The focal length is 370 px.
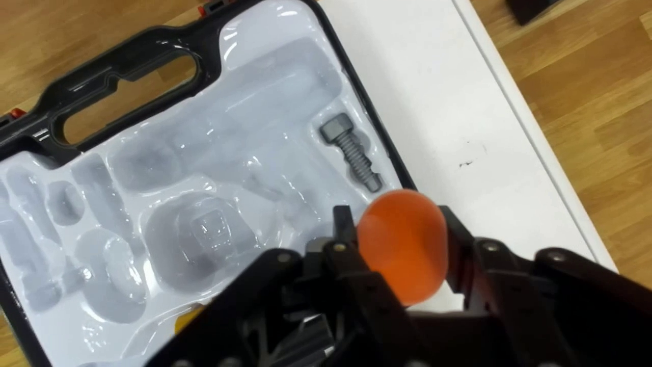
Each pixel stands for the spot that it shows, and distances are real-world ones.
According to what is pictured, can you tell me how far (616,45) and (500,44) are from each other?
4.55 inches

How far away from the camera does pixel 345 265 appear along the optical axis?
0.375ft

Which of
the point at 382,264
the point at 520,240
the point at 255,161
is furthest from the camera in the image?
the point at 520,240

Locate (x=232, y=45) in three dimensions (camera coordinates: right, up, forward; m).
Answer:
(-0.058, 0.087, 0.231)

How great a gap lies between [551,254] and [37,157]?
0.29 meters

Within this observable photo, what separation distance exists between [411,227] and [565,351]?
0.08 meters

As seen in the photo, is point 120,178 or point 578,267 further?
point 120,178

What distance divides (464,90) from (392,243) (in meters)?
0.18

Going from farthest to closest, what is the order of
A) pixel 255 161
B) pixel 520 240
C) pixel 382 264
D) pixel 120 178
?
pixel 520 240 → pixel 255 161 → pixel 120 178 → pixel 382 264

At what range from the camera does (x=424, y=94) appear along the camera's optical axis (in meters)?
0.29

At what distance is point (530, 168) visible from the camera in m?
0.29

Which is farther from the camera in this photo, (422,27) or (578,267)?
(422,27)

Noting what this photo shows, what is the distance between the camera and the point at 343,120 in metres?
0.23

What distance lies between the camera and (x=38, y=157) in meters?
0.24

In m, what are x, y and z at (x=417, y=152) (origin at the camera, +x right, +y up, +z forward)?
(0.071, 0.025, 0.291)

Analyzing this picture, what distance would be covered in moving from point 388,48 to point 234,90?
12.1 centimetres

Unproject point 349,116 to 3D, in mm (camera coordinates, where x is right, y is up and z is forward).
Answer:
(14, 43, 236)

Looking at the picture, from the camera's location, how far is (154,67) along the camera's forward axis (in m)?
0.25

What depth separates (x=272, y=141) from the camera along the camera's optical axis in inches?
10.67

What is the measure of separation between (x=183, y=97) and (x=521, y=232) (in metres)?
0.27

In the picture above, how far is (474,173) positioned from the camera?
0.954 feet

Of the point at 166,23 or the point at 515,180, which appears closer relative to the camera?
the point at 515,180

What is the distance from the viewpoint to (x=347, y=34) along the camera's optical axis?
0.28m
